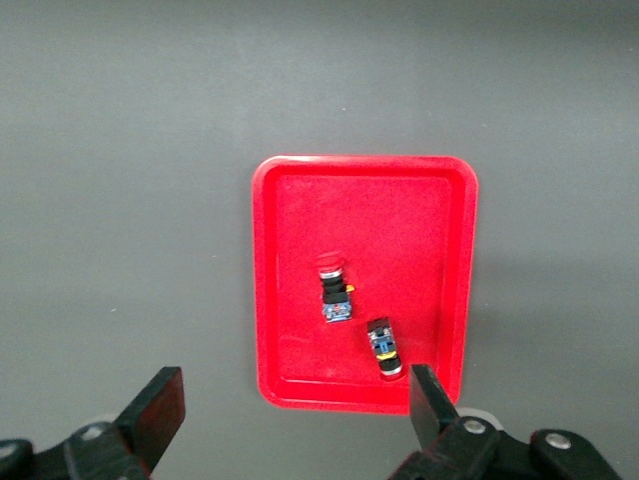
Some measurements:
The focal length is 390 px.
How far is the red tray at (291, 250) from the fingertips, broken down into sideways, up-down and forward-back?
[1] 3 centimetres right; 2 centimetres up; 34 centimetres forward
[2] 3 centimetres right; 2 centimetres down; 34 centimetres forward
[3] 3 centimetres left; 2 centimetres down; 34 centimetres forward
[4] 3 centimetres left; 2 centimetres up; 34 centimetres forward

4

